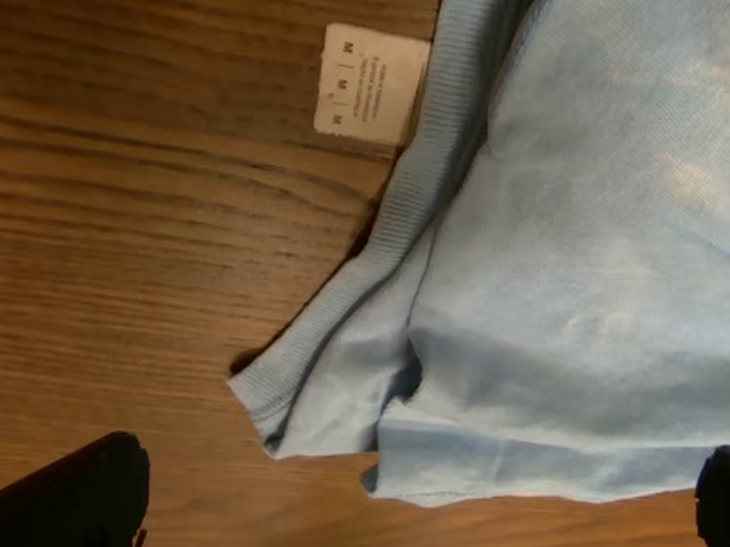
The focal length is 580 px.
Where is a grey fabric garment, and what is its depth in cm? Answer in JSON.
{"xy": [698, 275], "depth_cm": 18.4}
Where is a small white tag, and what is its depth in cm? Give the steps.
Position in the image: (375, 61)
Edges: (358, 137), (379, 33)
Apparent span = sqrt((379 - 358)^2 + (137 - 33)^2) = 106 px
Real span: about 2.6 cm
Depth = focal length * real span / apparent span = 580 * 2.6 / 106 = 14.2 cm
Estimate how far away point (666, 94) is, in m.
0.146
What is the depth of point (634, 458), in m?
0.242
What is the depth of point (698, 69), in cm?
14.3
